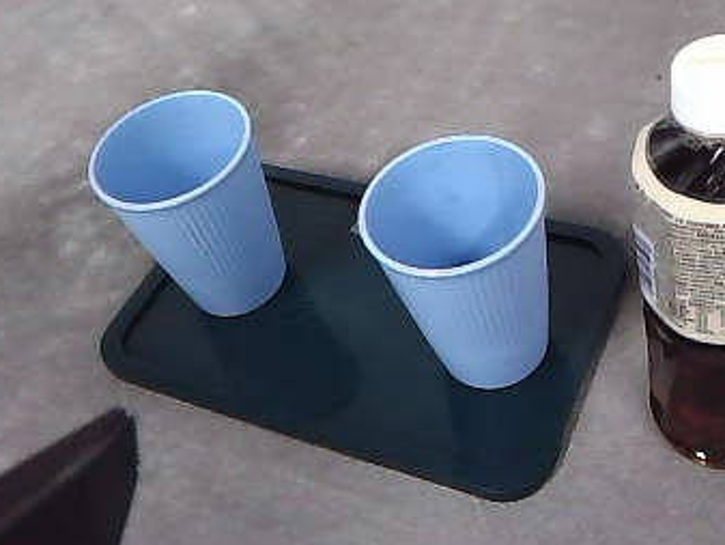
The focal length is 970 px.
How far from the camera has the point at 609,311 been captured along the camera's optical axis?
486 millimetres

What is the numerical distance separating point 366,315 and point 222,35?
29.7 cm

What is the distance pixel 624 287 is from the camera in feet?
1.617

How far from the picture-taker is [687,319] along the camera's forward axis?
35.0 cm

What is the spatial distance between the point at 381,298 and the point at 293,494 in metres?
0.114

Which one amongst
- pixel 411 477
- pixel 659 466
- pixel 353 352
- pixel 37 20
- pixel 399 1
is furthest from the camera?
pixel 37 20

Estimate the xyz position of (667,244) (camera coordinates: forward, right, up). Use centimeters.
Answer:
(32.6, 10.5, 0.9)

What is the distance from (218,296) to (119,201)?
8.2 centimetres

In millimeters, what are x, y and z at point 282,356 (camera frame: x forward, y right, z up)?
(518, -41, -44)

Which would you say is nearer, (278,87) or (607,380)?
(607,380)

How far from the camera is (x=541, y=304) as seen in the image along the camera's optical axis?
0.444 meters

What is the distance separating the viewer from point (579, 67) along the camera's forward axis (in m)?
0.602

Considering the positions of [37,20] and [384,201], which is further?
[37,20]

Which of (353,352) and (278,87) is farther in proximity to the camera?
(278,87)

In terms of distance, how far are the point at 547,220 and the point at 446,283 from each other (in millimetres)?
151

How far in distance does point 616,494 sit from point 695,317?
117 millimetres

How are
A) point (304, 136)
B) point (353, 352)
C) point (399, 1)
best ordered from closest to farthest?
point (353, 352) < point (304, 136) < point (399, 1)

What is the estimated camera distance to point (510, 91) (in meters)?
0.603

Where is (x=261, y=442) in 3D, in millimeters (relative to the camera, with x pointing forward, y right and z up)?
(493, -49, -84)

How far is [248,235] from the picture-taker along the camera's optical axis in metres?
0.503

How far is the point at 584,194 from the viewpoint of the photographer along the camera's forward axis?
0.536 meters

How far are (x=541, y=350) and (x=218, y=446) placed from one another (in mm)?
168

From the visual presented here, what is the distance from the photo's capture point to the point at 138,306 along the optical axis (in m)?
0.560
